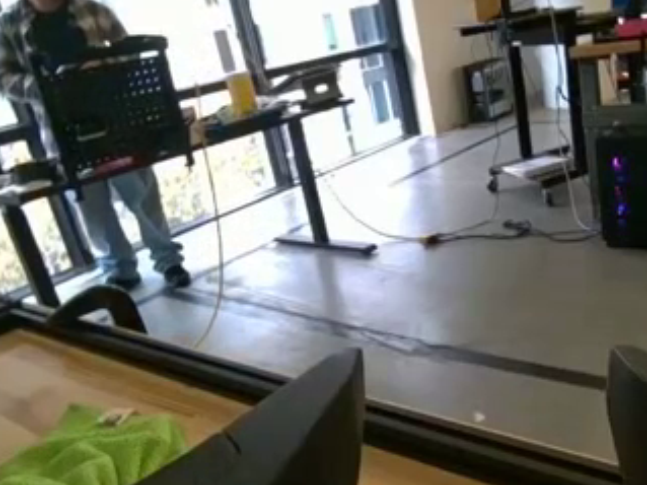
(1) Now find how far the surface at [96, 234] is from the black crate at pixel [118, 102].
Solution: 3.8 feet
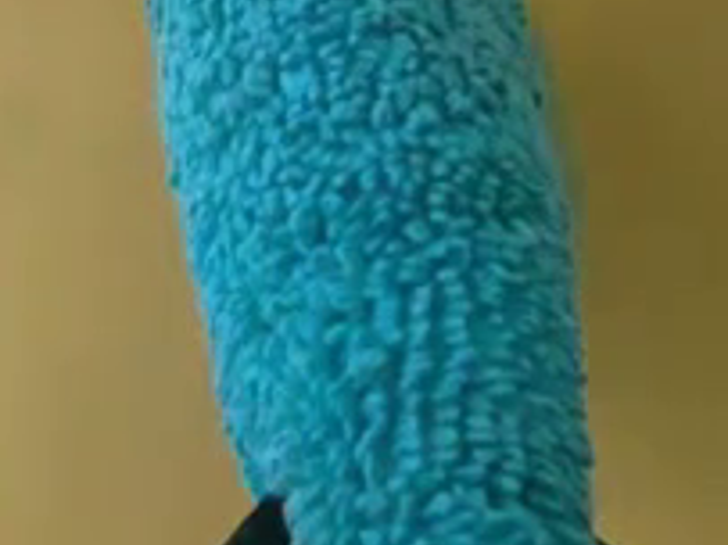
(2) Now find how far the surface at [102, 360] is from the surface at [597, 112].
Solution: 0.3 feet
